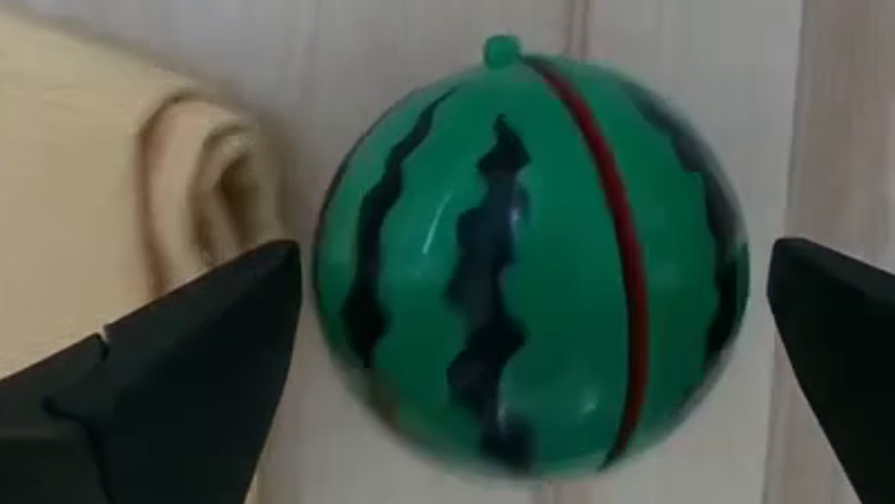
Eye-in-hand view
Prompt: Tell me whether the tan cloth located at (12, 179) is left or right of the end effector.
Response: left

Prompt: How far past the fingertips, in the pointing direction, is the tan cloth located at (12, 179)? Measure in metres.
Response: 0.011 metres

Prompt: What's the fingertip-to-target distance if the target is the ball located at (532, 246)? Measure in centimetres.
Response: 2.6 centimetres

